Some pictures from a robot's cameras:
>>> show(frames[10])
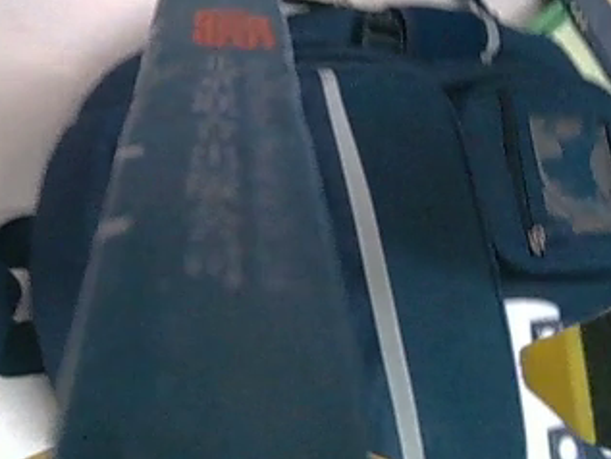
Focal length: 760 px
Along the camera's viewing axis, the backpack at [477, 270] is 422 millimeters out.
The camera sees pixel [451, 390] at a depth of 394 millimeters.
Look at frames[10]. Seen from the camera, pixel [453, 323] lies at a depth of 404 millimeters.
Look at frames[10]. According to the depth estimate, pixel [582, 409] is 245 millimeters from the camera.
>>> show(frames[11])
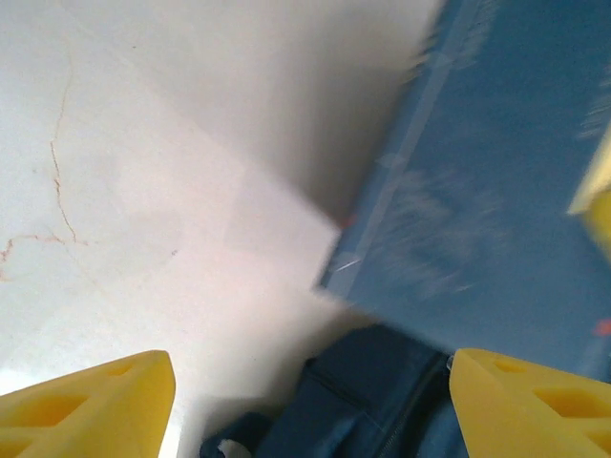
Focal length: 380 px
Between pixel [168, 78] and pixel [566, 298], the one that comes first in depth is pixel [566, 298].
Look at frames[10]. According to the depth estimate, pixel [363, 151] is 389 millimeters from the camera.
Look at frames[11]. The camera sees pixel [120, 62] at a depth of 186 millimeters.
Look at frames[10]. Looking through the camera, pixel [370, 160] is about 391 millimeters away.
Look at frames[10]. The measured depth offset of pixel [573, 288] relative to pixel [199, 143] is 417 millimeters.
